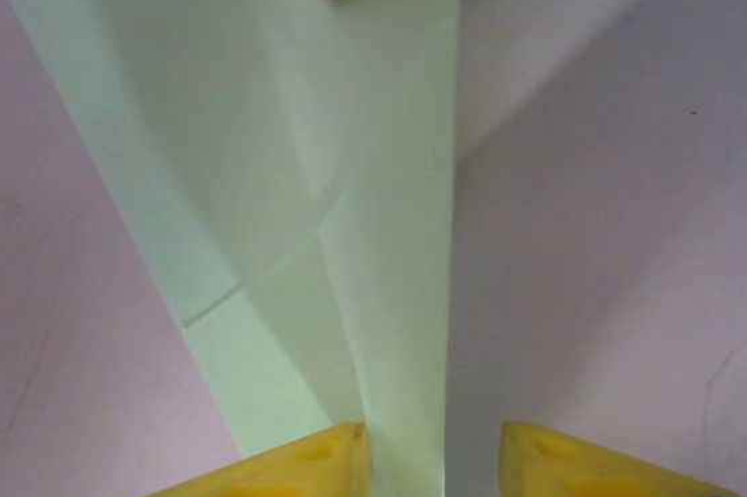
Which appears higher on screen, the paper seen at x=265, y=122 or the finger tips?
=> the paper seen at x=265, y=122
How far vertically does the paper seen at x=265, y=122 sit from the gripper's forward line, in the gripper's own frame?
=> up 4.7 cm
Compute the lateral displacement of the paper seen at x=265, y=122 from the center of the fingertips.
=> left 3.8 cm
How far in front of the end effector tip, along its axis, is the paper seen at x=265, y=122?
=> about 5.2 cm
